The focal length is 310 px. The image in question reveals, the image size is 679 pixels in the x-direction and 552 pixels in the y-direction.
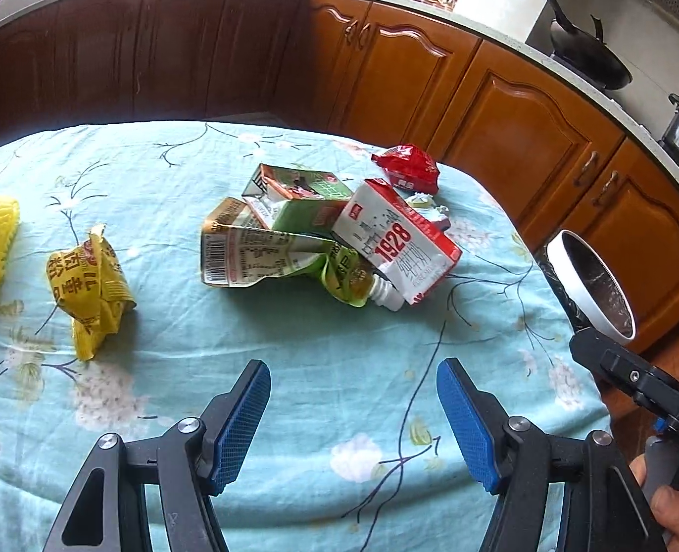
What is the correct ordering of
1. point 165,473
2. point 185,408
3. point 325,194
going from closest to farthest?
point 165,473 < point 185,408 < point 325,194

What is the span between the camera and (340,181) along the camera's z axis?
0.276 m

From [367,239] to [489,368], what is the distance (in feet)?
0.482

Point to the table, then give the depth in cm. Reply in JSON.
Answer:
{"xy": [161, 352], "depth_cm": 16.5}

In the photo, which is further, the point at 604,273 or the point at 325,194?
the point at 604,273

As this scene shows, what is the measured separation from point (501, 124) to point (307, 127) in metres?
0.861

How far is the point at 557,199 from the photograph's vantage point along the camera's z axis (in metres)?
0.638

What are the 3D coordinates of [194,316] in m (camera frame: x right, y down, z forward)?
(-0.095, 0.026, 0.188)

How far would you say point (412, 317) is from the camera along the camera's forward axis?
0.242 metres

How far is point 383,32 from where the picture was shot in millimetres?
809

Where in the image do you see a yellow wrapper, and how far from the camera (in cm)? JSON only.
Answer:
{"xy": [92, 293], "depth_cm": 13.2}

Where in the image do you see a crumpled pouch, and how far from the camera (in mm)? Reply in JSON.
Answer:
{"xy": [260, 253], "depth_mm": 205}

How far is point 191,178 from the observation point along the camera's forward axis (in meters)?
0.274

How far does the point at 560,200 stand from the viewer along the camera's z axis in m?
0.634

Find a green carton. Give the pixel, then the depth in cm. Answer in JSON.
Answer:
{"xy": [300, 194], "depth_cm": 22.3}

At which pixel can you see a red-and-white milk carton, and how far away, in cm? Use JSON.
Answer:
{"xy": [399, 243], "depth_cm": 22.0}

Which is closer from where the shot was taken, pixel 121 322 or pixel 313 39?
pixel 121 322

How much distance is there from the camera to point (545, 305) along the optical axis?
302mm

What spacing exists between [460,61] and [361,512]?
97.3 cm

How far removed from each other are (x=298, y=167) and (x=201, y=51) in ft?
3.795

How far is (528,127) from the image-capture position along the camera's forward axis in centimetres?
62.6

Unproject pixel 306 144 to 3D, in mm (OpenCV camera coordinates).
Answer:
(-43, -169, 376)
